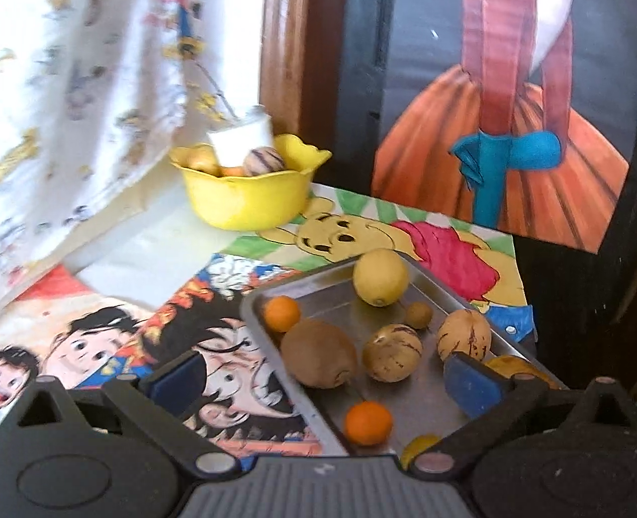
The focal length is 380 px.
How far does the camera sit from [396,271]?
14.17 inches

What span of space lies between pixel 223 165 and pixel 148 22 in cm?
22.1

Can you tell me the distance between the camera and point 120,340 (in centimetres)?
31.3

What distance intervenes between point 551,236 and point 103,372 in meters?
0.91

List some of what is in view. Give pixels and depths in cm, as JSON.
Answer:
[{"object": "yellow-brown fruit", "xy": [513, 365], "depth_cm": 24.6}]

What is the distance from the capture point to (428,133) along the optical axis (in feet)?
2.46

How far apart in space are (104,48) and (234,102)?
1.016 ft

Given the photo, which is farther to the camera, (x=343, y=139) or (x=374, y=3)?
(x=343, y=139)

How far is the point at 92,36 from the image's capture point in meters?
0.30

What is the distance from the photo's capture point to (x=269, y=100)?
1.933ft

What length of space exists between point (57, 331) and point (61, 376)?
68 mm

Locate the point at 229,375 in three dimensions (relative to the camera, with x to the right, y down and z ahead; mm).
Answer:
(-75, 97, 296)

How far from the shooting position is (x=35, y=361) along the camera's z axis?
0.27 metres

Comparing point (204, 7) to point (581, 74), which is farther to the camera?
point (581, 74)

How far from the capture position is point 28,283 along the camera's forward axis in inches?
12.85

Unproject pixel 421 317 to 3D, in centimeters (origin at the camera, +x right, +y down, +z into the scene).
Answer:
(9.8, 5.6, 34.3)

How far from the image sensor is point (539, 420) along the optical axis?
0.255 ft

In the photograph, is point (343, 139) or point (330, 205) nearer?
point (330, 205)
